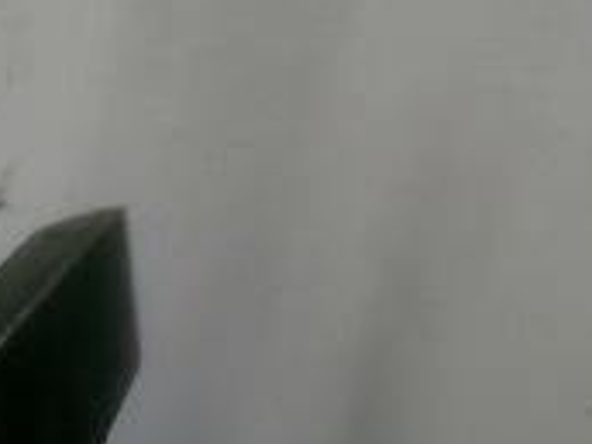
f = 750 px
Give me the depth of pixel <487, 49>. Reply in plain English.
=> From where the picture was taken, pixel <487, 49> is about 0.214m away.
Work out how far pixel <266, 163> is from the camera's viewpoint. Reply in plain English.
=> The range from the camera to pixel <266, 163> is 0.226m.
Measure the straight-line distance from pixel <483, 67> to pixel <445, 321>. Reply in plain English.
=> The estimated distance from pixel <445, 321> to pixel <483, 67> is 0.075m.
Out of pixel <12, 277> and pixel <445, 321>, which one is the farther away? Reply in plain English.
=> Of pixel <12, 277> and pixel <445, 321>, the more distant from the viewpoint is pixel <445, 321>.
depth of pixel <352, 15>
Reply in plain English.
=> The depth of pixel <352, 15> is 0.220m.
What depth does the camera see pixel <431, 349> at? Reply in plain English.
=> In this image, the depth of pixel <431, 349> is roughly 0.221m.
